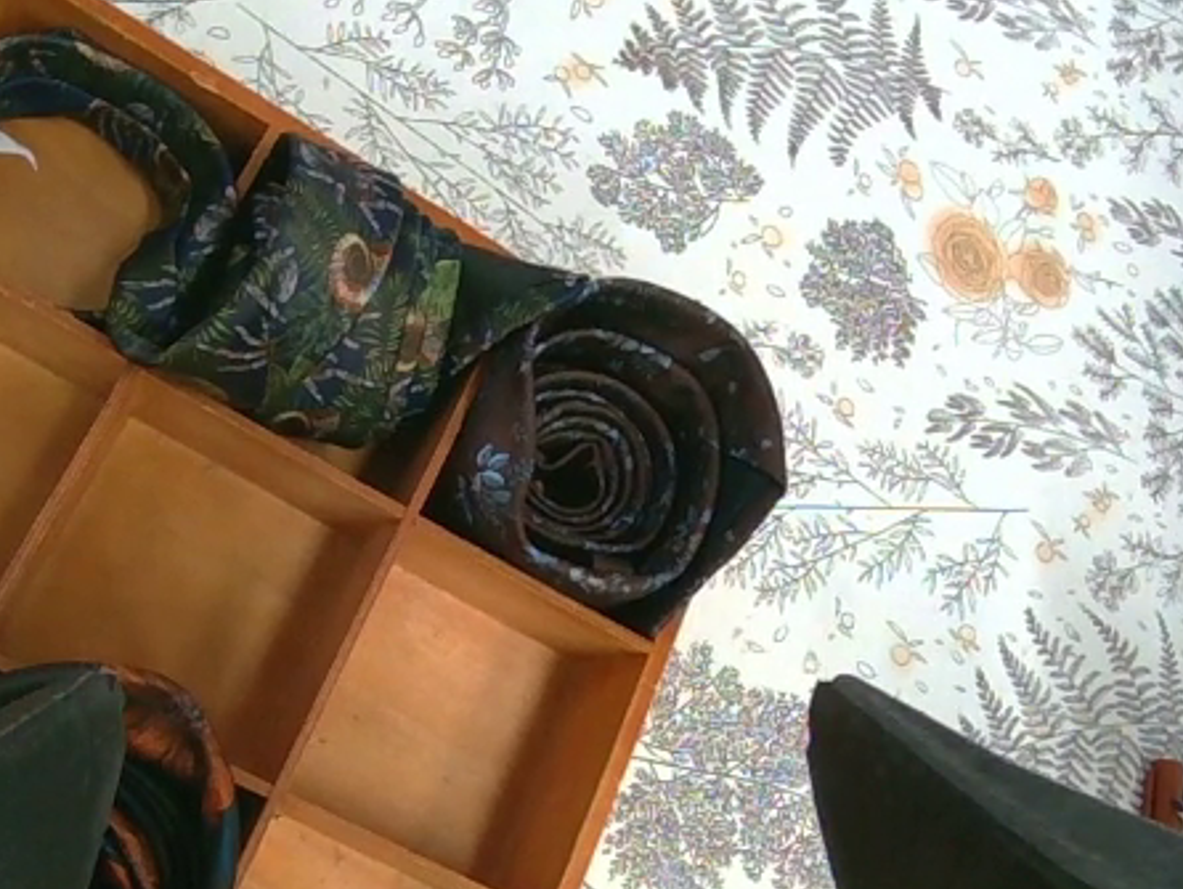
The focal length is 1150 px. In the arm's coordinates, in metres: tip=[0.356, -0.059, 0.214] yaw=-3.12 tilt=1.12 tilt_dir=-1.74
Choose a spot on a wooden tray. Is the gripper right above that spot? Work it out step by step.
Wooden tray: pixel (226, 561)
Where the gripper would land: (231, 746)
Gap right in the picture: about -0.004 m
Gap up in the picture: about 0.055 m
Picture right, in the arm's axes = (cos(yaw), sin(yaw)) = (cos(-3.12), sin(-3.12)) = (-1.000, -0.022)
Picture up, in the arm's axes = (-sin(yaw), cos(yaw)) = (0.022, -1.000)
Move = gap right * picture right + gap up * picture up = -0.004 * (-1.000, -0.022) + 0.055 * (0.022, -1.000) = (0.005, -0.055) m
Target = tip + move = (0.356, -0.059) + (0.005, -0.055) = (0.361, -0.114) m
Length of the move = sqrt(0.005^2 + (-0.055)^2) = 0.055 m
Lined up (within 0.02 m)? 0.055 >= 0.02, so no
